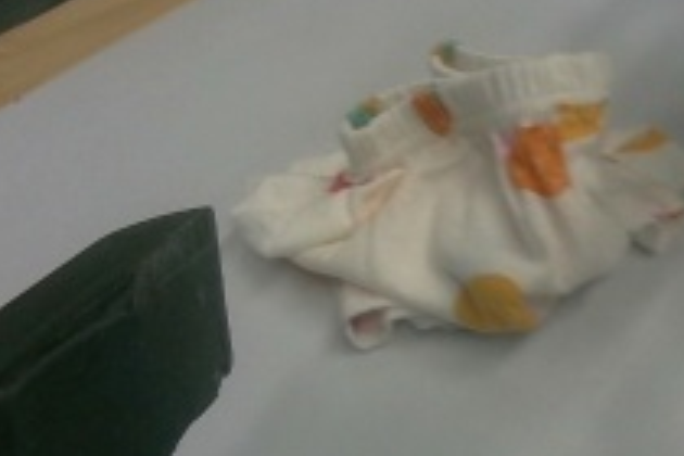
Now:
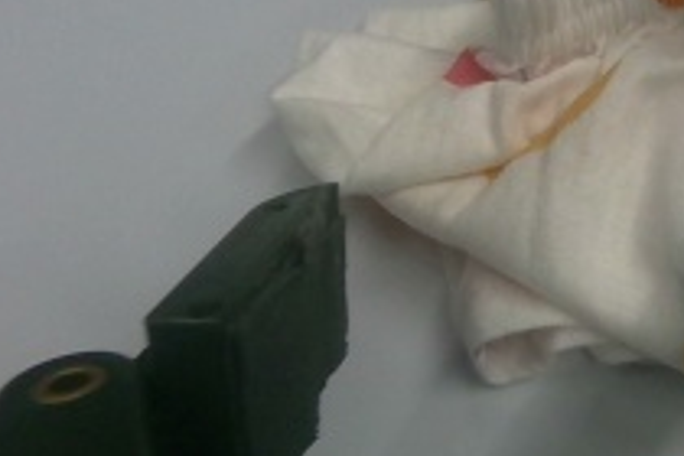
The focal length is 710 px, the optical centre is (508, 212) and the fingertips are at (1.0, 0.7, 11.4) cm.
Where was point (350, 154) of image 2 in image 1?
[273, 237]
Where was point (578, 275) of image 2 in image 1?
[391, 277]
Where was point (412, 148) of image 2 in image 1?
[306, 228]
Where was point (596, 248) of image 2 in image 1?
[402, 263]
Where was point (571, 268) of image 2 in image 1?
[388, 274]
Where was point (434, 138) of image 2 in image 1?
[318, 221]
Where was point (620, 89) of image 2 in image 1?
[409, 181]
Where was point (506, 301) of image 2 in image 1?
[358, 298]
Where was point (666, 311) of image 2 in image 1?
[439, 289]
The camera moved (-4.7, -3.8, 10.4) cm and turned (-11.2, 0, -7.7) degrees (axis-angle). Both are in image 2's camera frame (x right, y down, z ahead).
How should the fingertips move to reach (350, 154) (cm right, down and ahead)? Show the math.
Match in image 1: (273, 237)
Lens distortion: small
Corrected for the turn = (273, 237) rotated by (11.2, 0, 7.7) degrees = (277, 65)
Shift in y = 65 - 154 = -89 px
Pixels from centre = 65 - 212 = -147 px
Depth = (focal length · move down - pixels from centre · move ahead) / shift = (710 · (-3.8) - (-147) · 10.4) / (-89) = (-2698 - (-1528.8)) / (-89) = -1169.2 / (-89) = 13.1 cm
Right of the camera = (x - centre x) · depth / focal length = (350 - 508) · 13.1 / 710 = -2.9 cm
Down from the camera = (y - centre y) · depth / focal length = (154 - 212) · 13.1 / 710 = -1.1 cm
Offset = (right, down, depth) - fingertips = (-2.9, -1.1, 13.1) - (1.0, 0.7, 11.4) = (-3.9, -1.8, 1.7) cm
Between the fingers? no
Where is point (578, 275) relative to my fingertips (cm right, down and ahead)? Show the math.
Match in image 1: (391, 277)
Lens distortion: small
Corrected for the turn = (391, 277) rotated by (11.2, 0, 7.7) degrees = (392, 122)
Shift in x = 392 - 578 = -186 px
Pixels from centre = 392 - 508 = -116 px
Depth = (focal length · move right - pixels from centre · move ahead) / shift = (710 · (-4.7) - (-116) · 10.4) / (-186) = (-3337 - (-1206.4)) / (-186) = -2130.6 / (-186) = 11.5 cm
Right of the camera = (x - centre x) · depth / focal length = (578 - 508) · 11.5 / 710 = 1.1 cm
Down from the camera = (y - centre y) · depth / focal length = (275 - 212) · 11.5 / 710 = 1.0 cm
Offset = (right, down, depth) - fingertips = (1.1, 1.0, 11.5) - (1.0, 0.7, 11.4) = (0.1, 0.3, 0.1) cm
Between the fingers? yes
